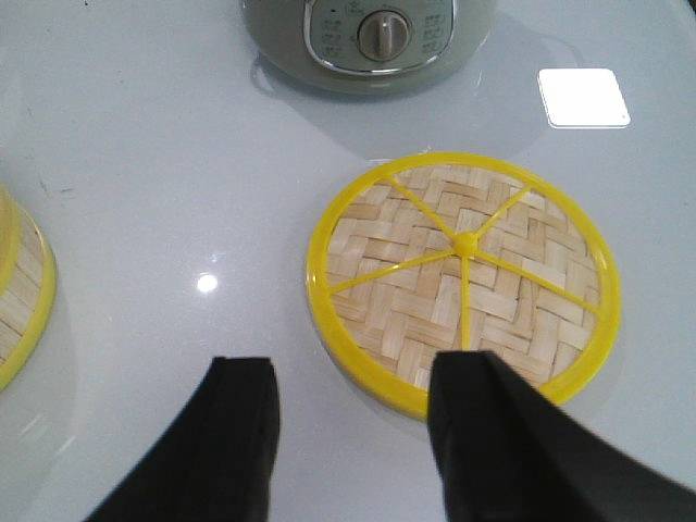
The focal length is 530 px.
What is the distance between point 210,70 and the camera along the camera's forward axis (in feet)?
1.745

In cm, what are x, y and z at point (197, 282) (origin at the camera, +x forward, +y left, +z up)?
(40.2, 11.0, -2.5)

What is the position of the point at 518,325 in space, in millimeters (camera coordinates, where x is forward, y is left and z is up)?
(349, -113, -50)

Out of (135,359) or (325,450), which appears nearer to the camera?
(325,450)

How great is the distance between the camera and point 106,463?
13.12 inches

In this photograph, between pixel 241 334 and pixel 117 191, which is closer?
pixel 241 334

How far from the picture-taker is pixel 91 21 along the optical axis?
57.4cm

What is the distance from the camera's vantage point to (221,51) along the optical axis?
547mm

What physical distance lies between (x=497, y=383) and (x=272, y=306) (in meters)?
0.306

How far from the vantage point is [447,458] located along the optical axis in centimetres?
9.4

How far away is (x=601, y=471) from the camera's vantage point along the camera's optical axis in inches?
2.78

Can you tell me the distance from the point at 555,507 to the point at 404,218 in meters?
0.329

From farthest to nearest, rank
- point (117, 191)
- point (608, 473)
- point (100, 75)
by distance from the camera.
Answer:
point (100, 75)
point (117, 191)
point (608, 473)

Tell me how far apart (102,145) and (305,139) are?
17.9 cm

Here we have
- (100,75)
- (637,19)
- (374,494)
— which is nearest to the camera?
(374,494)

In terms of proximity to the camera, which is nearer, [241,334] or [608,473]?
[608,473]

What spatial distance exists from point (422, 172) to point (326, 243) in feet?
0.330

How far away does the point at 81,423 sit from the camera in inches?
13.64

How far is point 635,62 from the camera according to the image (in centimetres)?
53.7

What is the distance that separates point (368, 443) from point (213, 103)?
1.107 ft

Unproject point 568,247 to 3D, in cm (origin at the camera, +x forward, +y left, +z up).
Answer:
(38.8, -16.1, 0.1)

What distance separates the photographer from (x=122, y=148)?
0.476 meters

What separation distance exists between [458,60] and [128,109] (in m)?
0.306
